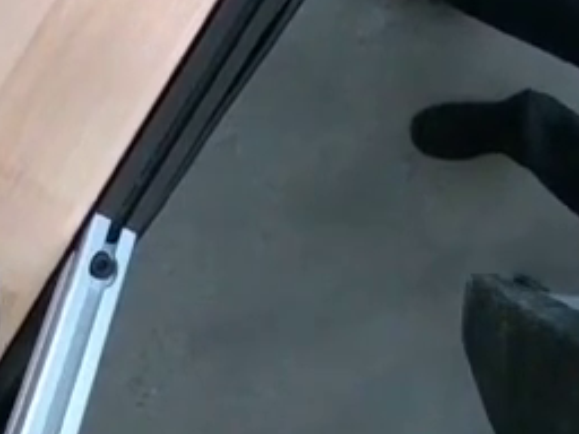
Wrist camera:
- If I drew a straight line from pixel column 462, row 242 to pixel column 552, row 240, how long would it be, in m?
- 0.19 m
- What depth does the camera see pixel column 552, row 240 at, in m?
- 1.48 m
- Find the distance between pixel column 462, row 242 and the camera. I need it in m.
- 1.41 m
- Which one's further back, pixel column 532, row 432 or pixel column 324, row 267?
- Pixel column 324, row 267
- Out of pixel column 405, row 317 and pixel column 523, row 161, which is closer in?
- Pixel column 523, row 161
- i need the depth for pixel column 326, row 310
I need it in m.
- 1.34 m
